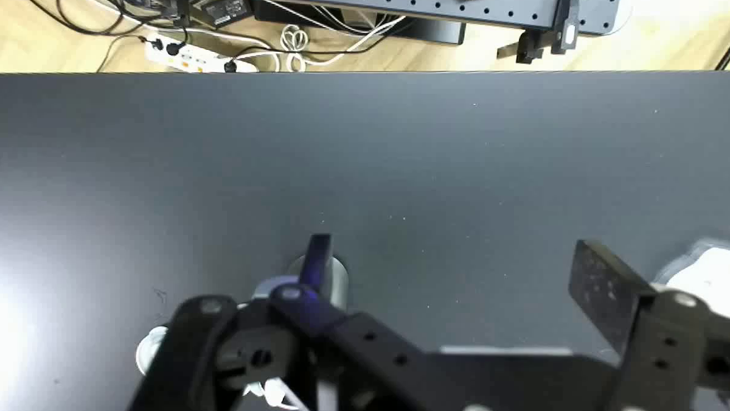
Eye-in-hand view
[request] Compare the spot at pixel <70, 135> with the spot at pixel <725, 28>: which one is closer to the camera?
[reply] spot at pixel <70, 135>
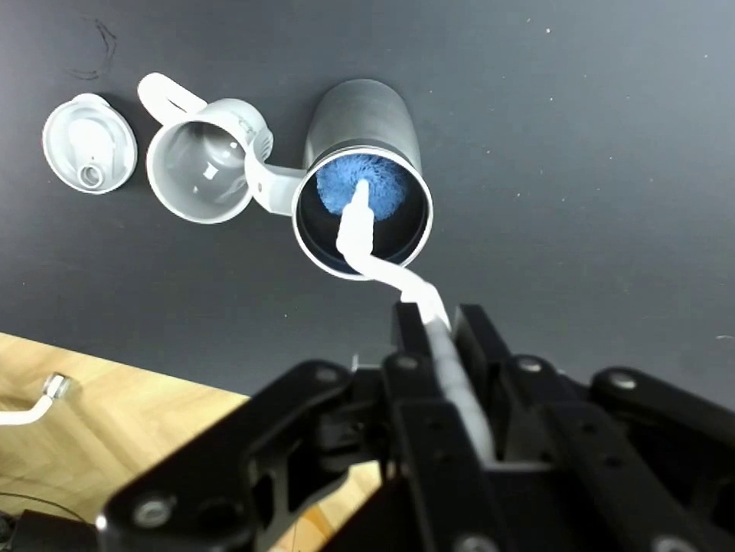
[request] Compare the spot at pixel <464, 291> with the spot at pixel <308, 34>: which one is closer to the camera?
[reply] spot at pixel <308, 34>
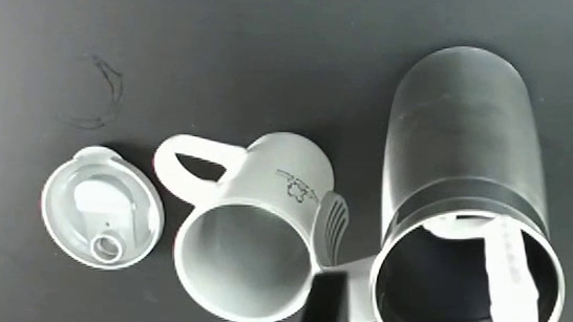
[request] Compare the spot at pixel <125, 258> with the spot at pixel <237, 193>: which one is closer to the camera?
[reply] spot at pixel <237, 193>
